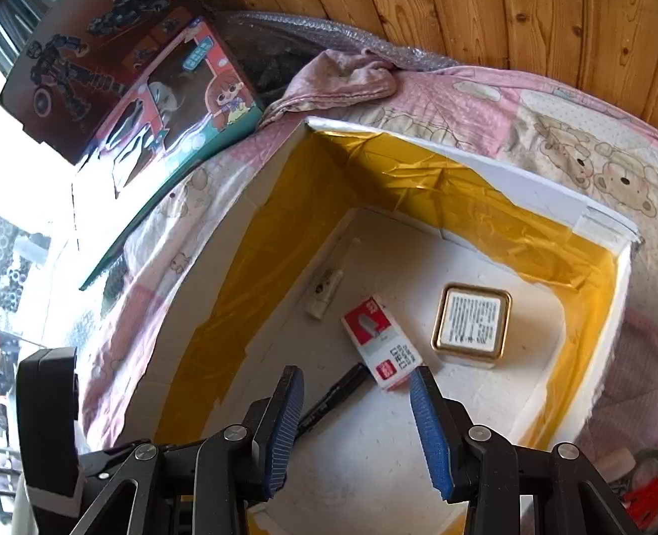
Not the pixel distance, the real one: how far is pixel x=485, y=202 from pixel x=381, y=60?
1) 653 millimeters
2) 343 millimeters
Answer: 2
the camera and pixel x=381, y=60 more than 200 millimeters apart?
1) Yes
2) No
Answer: 1
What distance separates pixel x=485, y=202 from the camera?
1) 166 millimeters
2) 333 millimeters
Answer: 1
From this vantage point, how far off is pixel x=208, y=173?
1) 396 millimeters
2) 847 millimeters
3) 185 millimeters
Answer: 1
